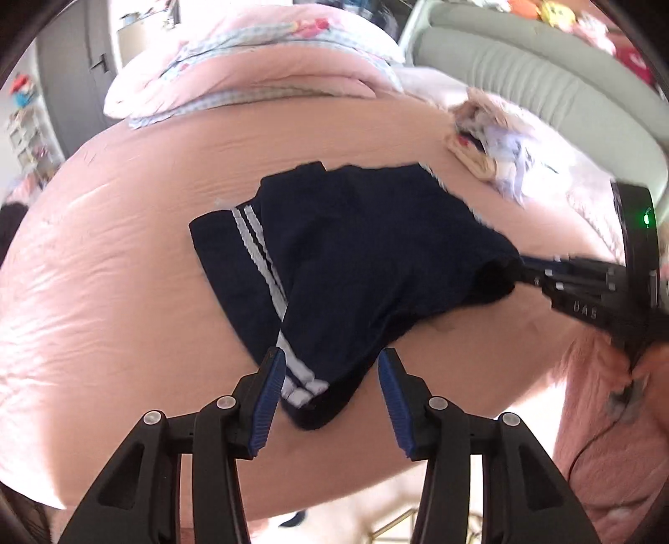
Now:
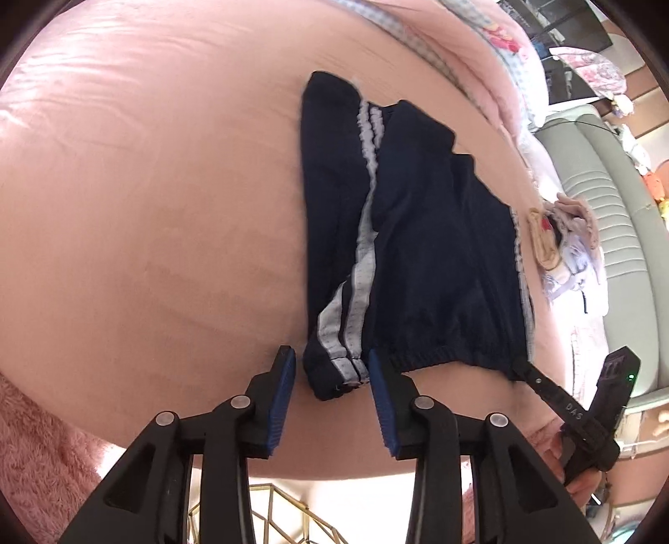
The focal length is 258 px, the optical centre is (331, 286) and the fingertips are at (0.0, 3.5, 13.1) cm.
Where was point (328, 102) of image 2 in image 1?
[211, 239]
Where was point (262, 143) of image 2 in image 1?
[191, 307]
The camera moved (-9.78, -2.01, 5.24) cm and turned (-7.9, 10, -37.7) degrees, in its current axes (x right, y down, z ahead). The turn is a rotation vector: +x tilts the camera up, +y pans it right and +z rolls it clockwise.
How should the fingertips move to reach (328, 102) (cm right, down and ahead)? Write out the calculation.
In image 1: (211, 239)
Lens distortion: too large to triangulate
Depth ≈ 16.3 cm
Right of the camera ≈ -0.3 cm
Down from the camera ≈ -14.3 cm
Offset = (right, down, depth) - fingertips = (-0.3, -14.3, 16.3) - (0.0, 3.5, 13.1) = (-0.3, -17.8, 3.2) cm
Between the fingers? no
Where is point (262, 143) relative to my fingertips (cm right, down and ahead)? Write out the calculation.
In image 1: (191, 307)
Lens distortion: too large to triangulate
Depth ≈ 13.2 cm
Right of the camera ≈ -4.1 cm
Down from the camera ≈ -8.5 cm
Offset = (right, down, depth) - fingertips = (-4.1, -8.5, 13.2) - (0.0, 3.5, 13.1) = (-4.1, -12.0, 0.1) cm
Between the fingers? no
